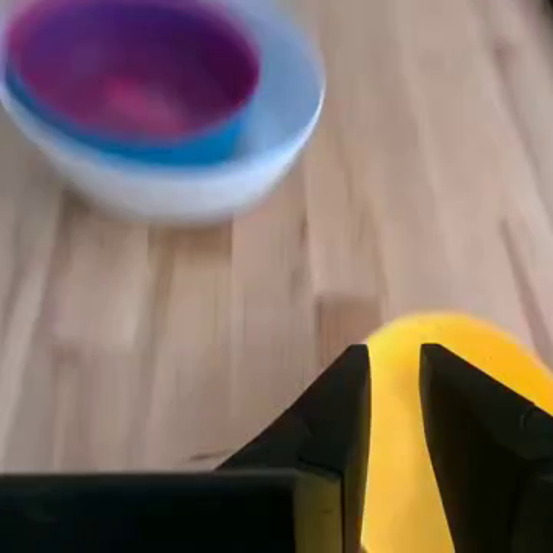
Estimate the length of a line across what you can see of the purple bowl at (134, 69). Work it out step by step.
Actual span ≈ 11.9 cm
Edge pixels: (6, 80), (257, 80)
Span in pixels = 257 − 6 = 251 px
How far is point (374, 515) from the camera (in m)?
0.23
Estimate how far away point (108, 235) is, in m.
0.26
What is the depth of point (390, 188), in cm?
33.7
